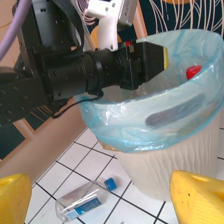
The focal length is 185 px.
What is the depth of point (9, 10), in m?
0.58
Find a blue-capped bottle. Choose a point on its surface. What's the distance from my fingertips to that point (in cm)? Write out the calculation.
Where the fingertips would meet: pixel (99, 181), depth ≈ 9.3 cm
Blue-capped bottle: pixel (83, 202), depth ≈ 45.1 cm
Ahead = object depth - fingertip depth = 45.1 - 9.3 = 35.8 cm
Right of the fingertips ≈ -3.0 cm
Down from the fingertips ≈ 18.1 cm
Straight-line distance = √(ahead² + right² + down²) = √(35.8² + (-3.0)² + 18.1²) = 40.2 cm
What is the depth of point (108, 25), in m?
0.26
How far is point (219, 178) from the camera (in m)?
0.41
